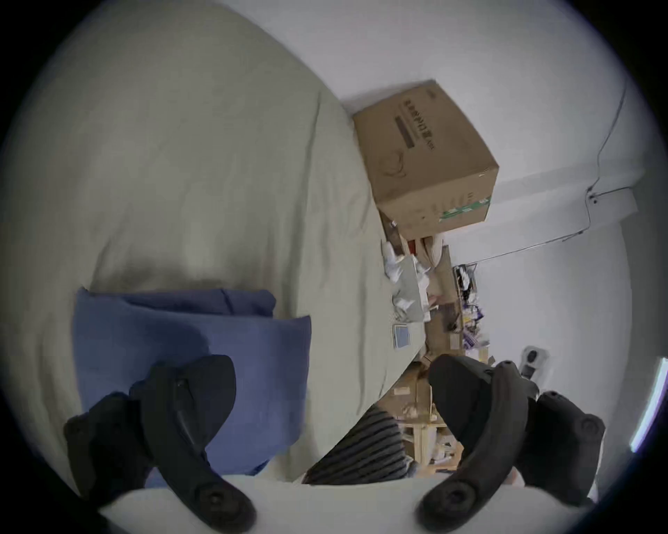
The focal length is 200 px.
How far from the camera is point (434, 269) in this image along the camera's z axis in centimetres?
155.4

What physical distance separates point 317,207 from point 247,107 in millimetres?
227

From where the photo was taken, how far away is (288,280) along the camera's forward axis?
25.7cm

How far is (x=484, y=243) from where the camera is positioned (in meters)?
2.369

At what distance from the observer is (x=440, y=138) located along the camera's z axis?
0.594 m

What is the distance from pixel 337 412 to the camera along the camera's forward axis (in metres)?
0.268

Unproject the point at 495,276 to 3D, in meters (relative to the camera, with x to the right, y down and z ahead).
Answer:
(2.374, 0.131, 2.275)

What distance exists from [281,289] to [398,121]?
0.901m

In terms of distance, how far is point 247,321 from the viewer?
0.166 metres

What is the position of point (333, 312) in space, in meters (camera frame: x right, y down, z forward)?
(-0.001, 0.074, 0.323)

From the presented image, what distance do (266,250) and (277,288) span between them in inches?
1.90

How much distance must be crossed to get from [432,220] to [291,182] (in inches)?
31.40

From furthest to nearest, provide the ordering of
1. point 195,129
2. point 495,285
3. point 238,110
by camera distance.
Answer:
point 495,285 → point 238,110 → point 195,129

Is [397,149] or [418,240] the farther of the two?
[418,240]

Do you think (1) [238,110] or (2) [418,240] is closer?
(1) [238,110]

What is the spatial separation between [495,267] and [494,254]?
0.610ft

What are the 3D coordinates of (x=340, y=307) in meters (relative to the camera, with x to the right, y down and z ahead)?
(0.010, 0.070, 0.343)

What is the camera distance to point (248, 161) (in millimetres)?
230

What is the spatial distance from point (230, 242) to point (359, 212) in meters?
0.400

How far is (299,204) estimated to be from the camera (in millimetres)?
309

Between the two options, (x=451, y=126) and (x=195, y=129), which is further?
(x=451, y=126)

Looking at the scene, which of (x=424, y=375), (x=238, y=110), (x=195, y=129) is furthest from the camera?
(x=424, y=375)

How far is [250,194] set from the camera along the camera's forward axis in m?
0.227
